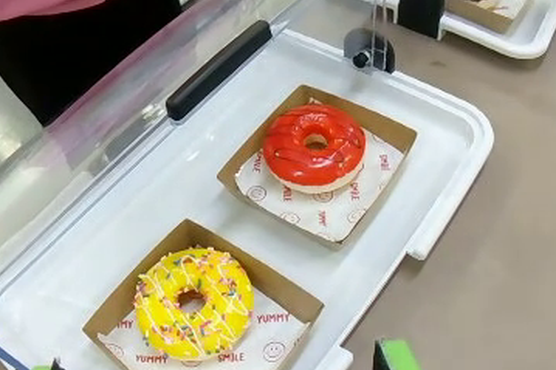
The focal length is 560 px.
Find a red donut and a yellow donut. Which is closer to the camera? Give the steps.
Red donut: pixel (313, 146), depth ≈ 50.4 cm
Yellow donut: pixel (206, 274), depth ≈ 43.5 cm
Comparison: 43.5 < 50.4
Closer: yellow donut
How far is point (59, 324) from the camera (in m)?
0.468
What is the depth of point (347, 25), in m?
0.574
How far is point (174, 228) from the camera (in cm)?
46.7
